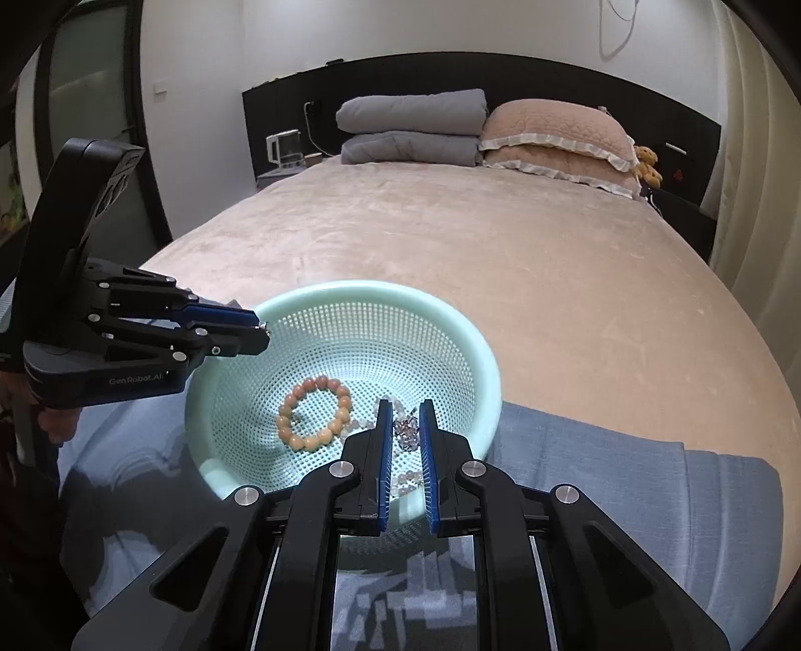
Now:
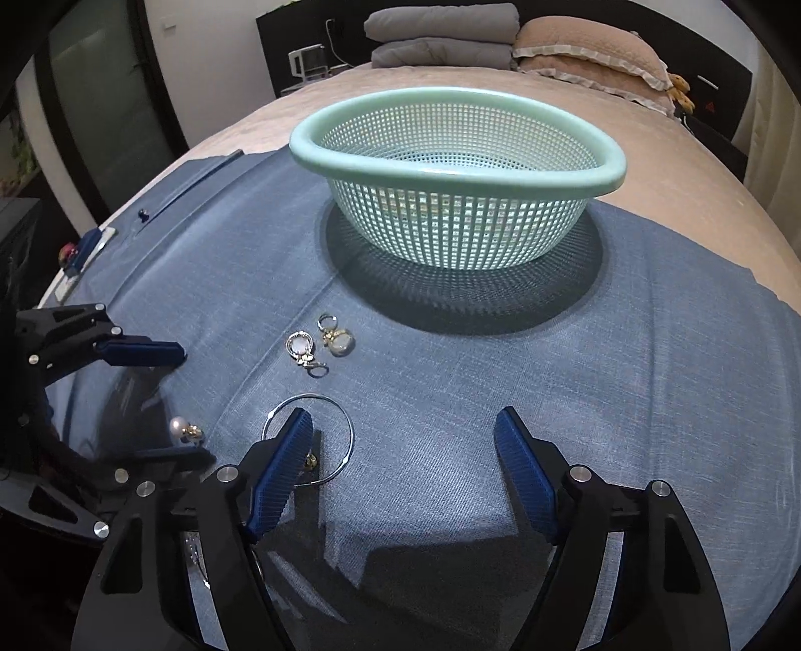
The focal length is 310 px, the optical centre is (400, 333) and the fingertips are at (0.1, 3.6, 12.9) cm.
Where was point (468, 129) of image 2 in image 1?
[382, 327]
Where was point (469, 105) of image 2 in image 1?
[382, 305]
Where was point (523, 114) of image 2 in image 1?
[426, 318]
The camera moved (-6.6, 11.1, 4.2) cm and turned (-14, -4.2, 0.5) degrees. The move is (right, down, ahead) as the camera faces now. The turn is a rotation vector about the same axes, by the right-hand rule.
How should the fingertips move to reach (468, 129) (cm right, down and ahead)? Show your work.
Match in image 1: (382, 327)
Lens distortion: too large to triangulate
Estimated depth: about 22.9 cm
Right of the camera: about 6.1 cm
Down from the camera: about -18.3 cm
From the fingertips = (right, down, depth) - fingertips = (6.1, -18.3, 22.9) - (0.1, 3.6, 12.9) = (6.0, -21.9, 10.0) cm
Between the fingers? no
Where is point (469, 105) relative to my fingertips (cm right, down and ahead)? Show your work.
Match in image 1: (382, 305)
Lens distortion: too large to triangulate
Estimated depth: about 21.3 cm
Right of the camera: about 6.1 cm
Down from the camera: about -20.0 cm
From the fingertips = (right, down, depth) - fingertips = (6.1, -20.0, 21.3) - (0.1, 3.6, 12.9) = (6.0, -23.6, 8.4) cm
Between the fingers? no
